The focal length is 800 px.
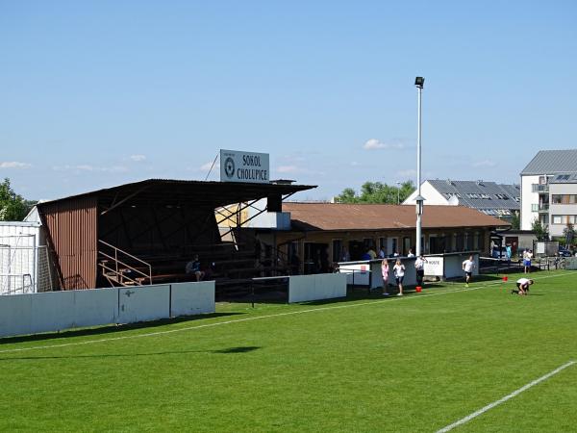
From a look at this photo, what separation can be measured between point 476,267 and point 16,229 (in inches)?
1082

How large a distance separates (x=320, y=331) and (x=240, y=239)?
21.3 meters

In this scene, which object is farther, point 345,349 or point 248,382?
point 345,349

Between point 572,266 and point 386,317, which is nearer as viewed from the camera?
point 386,317

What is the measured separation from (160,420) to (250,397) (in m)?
2.12

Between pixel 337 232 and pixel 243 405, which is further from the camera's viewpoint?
pixel 337 232

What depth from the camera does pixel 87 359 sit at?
18328mm

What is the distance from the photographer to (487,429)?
11742 millimetres

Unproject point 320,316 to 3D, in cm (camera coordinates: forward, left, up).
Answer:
(2783, -112, -345)

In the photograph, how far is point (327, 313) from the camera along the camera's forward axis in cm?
2878

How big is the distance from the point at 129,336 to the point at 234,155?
15517mm

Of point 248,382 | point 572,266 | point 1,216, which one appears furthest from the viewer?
point 1,216

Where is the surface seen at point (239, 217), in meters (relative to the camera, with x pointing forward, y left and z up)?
(44.62, 2.70, -0.08)

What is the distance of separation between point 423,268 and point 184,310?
18268 mm

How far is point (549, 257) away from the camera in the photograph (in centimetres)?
6975

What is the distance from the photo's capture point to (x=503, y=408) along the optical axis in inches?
516

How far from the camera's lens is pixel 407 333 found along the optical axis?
22.7 meters

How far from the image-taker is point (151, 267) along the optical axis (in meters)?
34.1

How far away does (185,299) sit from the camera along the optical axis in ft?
92.1

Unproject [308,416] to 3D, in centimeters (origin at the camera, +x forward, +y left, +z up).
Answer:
(1254, -31, -312)

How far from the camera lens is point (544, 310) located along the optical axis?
2928 centimetres

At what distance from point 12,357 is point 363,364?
26.7ft

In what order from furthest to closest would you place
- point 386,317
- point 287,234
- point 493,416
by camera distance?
point 287,234 → point 386,317 → point 493,416
